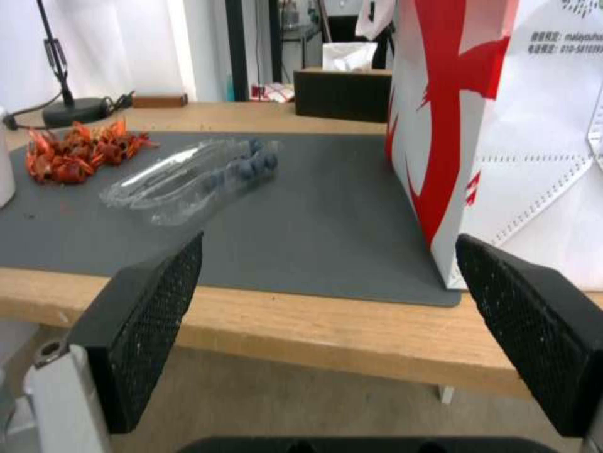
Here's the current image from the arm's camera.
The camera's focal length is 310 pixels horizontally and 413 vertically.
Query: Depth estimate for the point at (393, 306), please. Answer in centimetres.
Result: 27.2 cm
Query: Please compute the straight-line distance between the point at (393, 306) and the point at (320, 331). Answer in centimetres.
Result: 6.9 cm
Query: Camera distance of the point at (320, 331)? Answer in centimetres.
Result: 25.5 cm
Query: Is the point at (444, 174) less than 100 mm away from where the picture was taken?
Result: no
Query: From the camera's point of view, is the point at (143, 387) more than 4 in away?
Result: no
